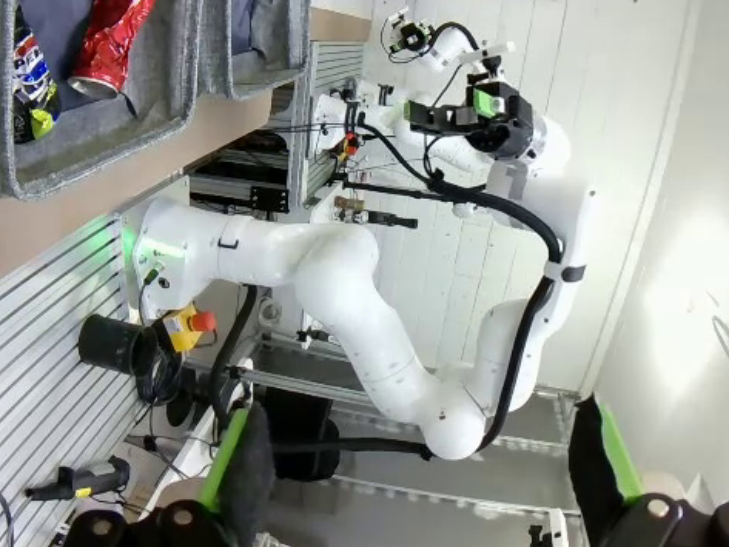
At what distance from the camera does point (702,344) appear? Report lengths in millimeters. 2546 millimeters
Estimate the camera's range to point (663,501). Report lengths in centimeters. 9.2 centimeters
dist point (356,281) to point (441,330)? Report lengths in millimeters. 3314 millimeters
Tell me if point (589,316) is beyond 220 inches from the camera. No
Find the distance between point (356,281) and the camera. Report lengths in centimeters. 84.5 centimeters
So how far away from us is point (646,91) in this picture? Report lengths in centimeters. 318.4 centimeters
